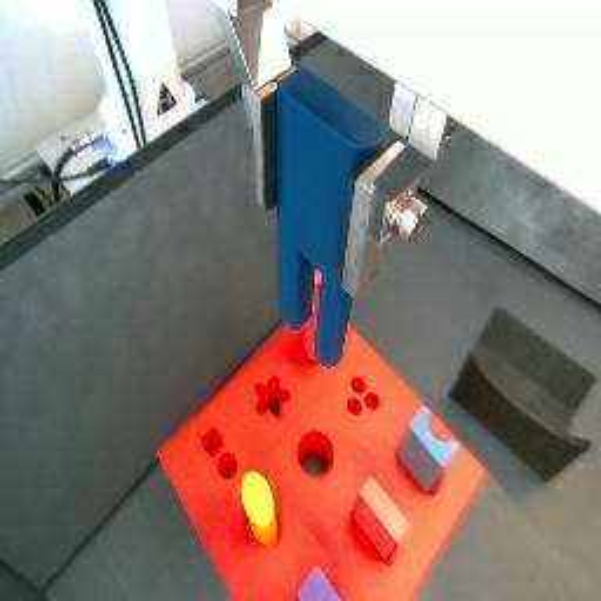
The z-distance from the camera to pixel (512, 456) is 16.1 in.
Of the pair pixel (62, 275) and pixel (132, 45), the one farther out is pixel (132, 45).
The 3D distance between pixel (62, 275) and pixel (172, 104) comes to 11.6 in.
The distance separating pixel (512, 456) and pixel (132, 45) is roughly 24.1 in.
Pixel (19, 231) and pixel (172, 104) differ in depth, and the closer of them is pixel (19, 231).
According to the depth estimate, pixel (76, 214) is 14.6 in from the camera.
